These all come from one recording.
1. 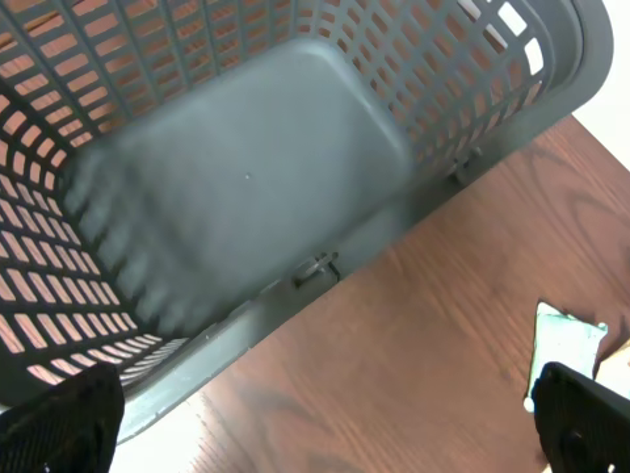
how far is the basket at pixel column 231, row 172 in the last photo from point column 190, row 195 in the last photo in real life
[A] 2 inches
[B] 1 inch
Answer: [A] 2 inches
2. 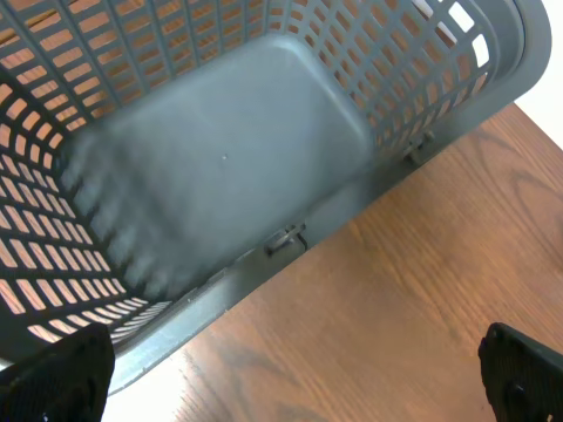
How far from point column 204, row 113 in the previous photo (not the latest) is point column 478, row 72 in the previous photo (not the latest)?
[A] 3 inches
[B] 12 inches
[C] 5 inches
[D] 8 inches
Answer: [B] 12 inches
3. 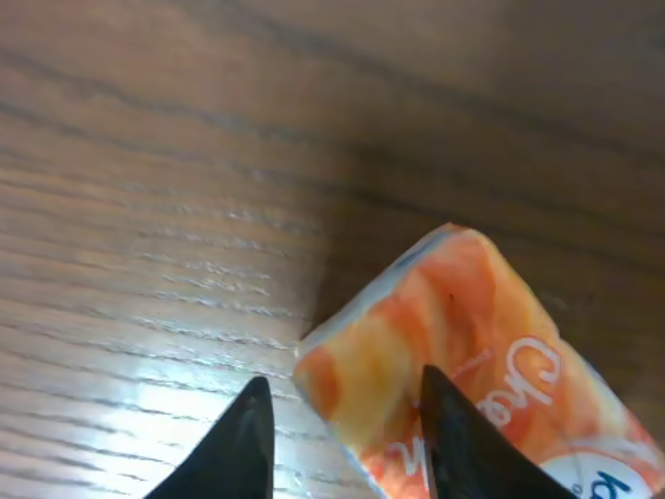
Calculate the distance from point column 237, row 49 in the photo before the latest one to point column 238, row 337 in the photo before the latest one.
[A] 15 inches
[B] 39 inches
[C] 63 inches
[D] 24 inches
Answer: [A] 15 inches
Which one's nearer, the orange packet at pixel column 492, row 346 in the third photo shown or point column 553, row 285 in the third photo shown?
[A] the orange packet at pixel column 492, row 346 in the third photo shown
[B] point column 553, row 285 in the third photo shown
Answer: [A] the orange packet at pixel column 492, row 346 in the third photo shown
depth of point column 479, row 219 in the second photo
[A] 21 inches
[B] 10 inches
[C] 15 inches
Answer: [A] 21 inches
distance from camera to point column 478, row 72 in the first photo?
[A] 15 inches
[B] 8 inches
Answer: [A] 15 inches
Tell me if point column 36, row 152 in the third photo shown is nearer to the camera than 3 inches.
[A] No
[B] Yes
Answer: [A] No
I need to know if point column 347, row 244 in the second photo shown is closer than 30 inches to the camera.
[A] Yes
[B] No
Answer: [A] Yes
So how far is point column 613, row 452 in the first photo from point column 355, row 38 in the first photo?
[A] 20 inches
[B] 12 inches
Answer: [A] 20 inches
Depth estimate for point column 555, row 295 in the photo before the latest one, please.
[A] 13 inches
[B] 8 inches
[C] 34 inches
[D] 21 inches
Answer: [D] 21 inches
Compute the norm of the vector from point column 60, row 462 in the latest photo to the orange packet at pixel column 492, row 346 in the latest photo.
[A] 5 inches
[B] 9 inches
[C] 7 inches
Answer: [A] 5 inches
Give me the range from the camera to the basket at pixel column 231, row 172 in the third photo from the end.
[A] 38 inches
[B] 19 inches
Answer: [B] 19 inches
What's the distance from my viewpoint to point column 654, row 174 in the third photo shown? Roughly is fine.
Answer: 5 inches
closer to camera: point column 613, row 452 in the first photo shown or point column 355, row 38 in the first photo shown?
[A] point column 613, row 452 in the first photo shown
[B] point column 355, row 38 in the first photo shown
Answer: [A] point column 613, row 452 in the first photo shown
